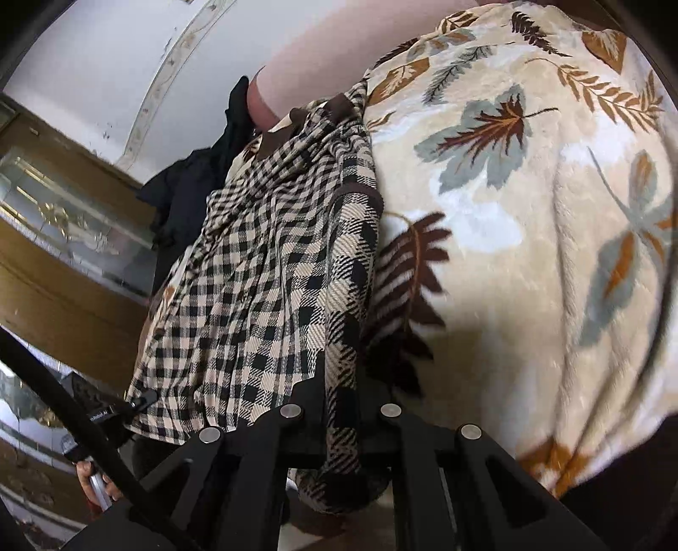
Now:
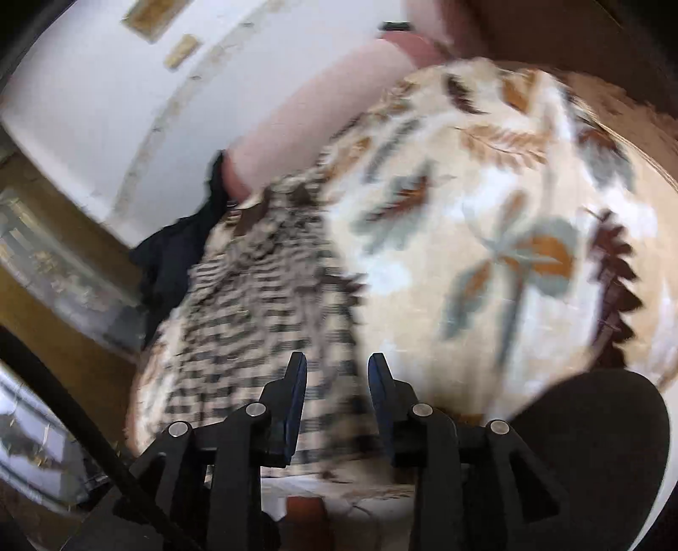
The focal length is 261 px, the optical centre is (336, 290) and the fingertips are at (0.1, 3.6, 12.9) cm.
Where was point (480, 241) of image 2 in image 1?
[618, 204]
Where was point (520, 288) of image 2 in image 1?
[668, 288]
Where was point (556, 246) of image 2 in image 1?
out of view
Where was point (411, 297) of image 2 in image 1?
[529, 265]
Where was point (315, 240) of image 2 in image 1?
[363, 160]
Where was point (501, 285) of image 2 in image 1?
[650, 277]
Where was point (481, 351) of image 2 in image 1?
[625, 372]
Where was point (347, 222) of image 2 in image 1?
[409, 146]
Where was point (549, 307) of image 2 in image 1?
out of view
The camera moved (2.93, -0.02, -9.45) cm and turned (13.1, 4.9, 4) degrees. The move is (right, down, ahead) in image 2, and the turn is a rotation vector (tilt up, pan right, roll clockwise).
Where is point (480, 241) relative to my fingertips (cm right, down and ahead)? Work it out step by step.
Match in image 1: (618, 204)
Lens distortion: too large to triangulate
Depth ≈ 19.1 cm
Right of the camera ≈ 12.1 cm
Down from the camera ≈ -4.1 cm
Offset = (right, down, depth) − fingertips = (12.1, -4.1, 19.1) − (0.1, 3.6, 12.9) = (12.0, -7.7, 6.2) cm
Would the fingertips close on that exact spot? no
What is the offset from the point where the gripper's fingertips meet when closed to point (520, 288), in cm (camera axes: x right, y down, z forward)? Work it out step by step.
Match in image 1: (668, 288)
Lens distortion: too large to triangulate
Depth ≈ 14.8 cm
Right of the camera ≈ 12.8 cm
Down from the camera ≈ -0.2 cm
Offset = (right, down, depth) − fingertips = (12.8, -0.2, 14.8) − (0.1, 3.6, 12.9) = (12.7, -3.8, 1.9) cm
Would the fingertips close on that exact spot? no
